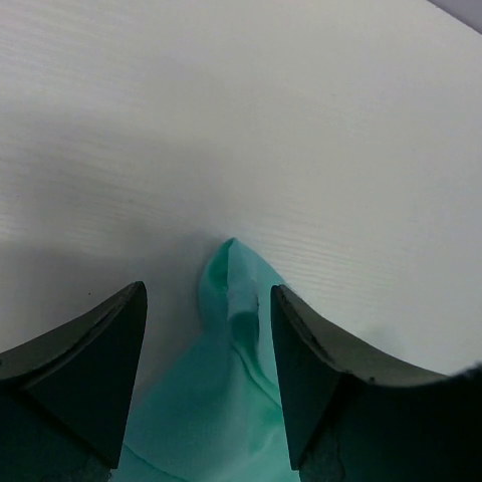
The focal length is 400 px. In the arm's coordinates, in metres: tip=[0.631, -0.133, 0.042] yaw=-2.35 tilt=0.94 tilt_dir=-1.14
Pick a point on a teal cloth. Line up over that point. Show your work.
Teal cloth: at (235, 301)
Going straight down, the gripper lands at: (193, 285)
Gap right in the image ≈ 0.014 m
Gap up in the image ≈ -0.006 m
Image right, in the arm's axes = (cos(yaw), sin(yaw)) = (cos(-2.35), sin(-2.35)) = (-0.703, -0.711)
Image up, in the arm's axes = (-sin(yaw), cos(yaw)) = (0.711, -0.703)
Move = gap right * image right + gap up * image up = 0.014 * (-0.703, -0.711) + (-0.006) * (0.711, -0.703) = (-0.014, -0.006) m
Goal = tip + move = (0.631, -0.133) + (-0.014, -0.006) = (0.617, -0.139) m
Length of the move = sqrt((-0.014)^2 + (-0.006)^2) = 0.015 m
Lined up to begin with (within 0.02 m)? 0.015 < 0.02, so yes
